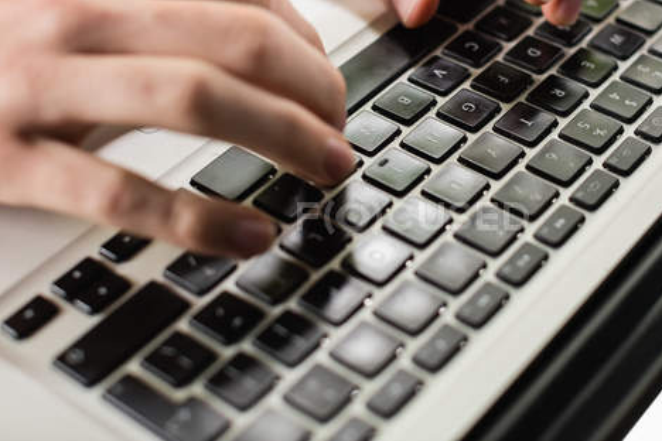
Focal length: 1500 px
- the space bar depth estimate: 51.1 centimeters
- camera depth of the keyboard key at 120,334: 41.4 centimeters
